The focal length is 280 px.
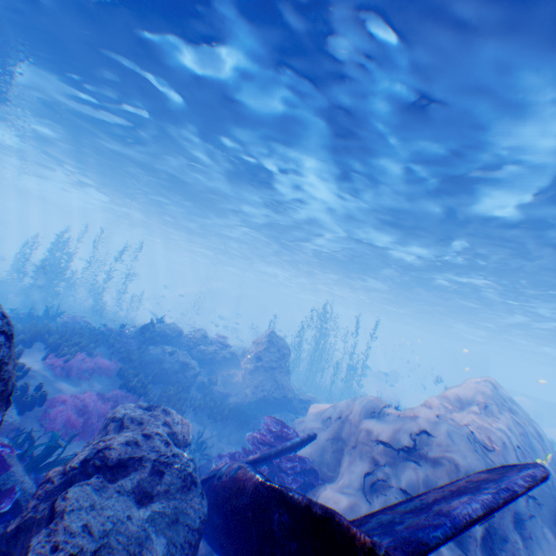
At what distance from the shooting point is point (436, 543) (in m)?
2.02

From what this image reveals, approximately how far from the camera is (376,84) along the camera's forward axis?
27.4ft

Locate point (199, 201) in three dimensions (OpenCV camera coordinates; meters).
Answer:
(-6.56, -6.34, 23.19)

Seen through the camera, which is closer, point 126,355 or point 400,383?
point 126,355

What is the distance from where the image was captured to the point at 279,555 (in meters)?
2.31

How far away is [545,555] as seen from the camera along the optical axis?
5672 millimetres

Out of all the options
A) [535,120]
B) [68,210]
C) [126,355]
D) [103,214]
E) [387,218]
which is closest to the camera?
[535,120]

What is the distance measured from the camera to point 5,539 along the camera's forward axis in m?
3.27

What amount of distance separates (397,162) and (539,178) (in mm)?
4766

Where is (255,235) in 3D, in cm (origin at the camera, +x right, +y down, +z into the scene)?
(-220, -418, 2756)

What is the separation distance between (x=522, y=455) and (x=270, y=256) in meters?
28.8

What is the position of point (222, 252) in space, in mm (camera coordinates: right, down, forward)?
(-8142, -3783, 41031)

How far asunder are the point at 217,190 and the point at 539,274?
2121 centimetres

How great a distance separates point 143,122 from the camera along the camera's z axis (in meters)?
14.2

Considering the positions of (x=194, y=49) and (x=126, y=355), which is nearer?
(x=194, y=49)

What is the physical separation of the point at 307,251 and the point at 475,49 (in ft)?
68.0

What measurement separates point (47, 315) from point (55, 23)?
39.6 feet

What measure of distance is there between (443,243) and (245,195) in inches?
509

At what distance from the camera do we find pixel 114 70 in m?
11.3

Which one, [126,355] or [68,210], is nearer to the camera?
[126,355]

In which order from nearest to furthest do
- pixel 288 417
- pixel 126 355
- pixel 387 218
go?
pixel 126 355
pixel 288 417
pixel 387 218

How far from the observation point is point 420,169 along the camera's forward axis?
1128 cm

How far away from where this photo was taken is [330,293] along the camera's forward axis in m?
45.9
